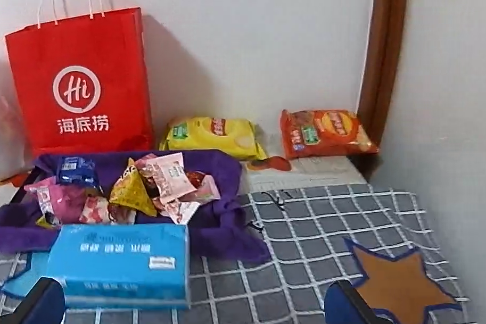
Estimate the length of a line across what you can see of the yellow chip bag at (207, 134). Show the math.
Actual span ≈ 16.5 cm
Opposite edges: (167, 130), (256, 140)
Apparent span = √((256 − 167)² + (140 − 130)²) = 90 px
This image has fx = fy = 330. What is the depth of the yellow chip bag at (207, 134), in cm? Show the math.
Distance = focal length × actual span ÷ apparent span = 330 × 16.5 ÷ 90 = 60.5 cm
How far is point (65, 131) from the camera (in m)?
0.550
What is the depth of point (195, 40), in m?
0.572
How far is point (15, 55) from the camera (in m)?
0.457
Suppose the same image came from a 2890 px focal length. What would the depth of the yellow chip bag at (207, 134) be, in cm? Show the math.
Distance = focal length × actual span ÷ apparent span = 2890 × 16.5 ÷ 90 = 529.8 cm
